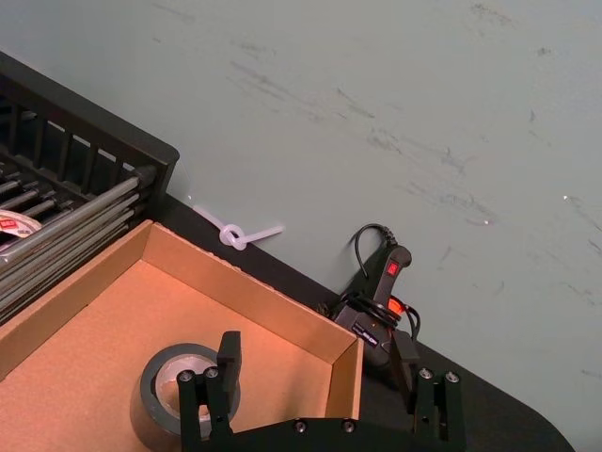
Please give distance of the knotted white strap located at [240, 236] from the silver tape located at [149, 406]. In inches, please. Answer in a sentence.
In the real scene, the knotted white strap located at [240, 236] and the silver tape located at [149, 406] are separated by 8.4 in, point to point.
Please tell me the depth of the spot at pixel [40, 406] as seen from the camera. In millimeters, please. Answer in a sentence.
Looking through the camera, the spot at pixel [40, 406] is about 201 mm away.
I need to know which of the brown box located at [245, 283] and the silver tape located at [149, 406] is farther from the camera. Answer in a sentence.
Between the brown box located at [245, 283] and the silver tape located at [149, 406], the greater distance from the camera belongs to the brown box.
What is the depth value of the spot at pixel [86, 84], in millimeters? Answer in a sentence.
The spot at pixel [86, 84] appears at a camera distance of 380 mm.
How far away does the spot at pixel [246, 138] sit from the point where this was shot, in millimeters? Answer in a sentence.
The spot at pixel [246, 138] has a depth from the camera of 359 mm.
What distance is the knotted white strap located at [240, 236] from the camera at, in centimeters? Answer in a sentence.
From the lens, the knotted white strap located at [240, 236] is about 39.3 cm away.
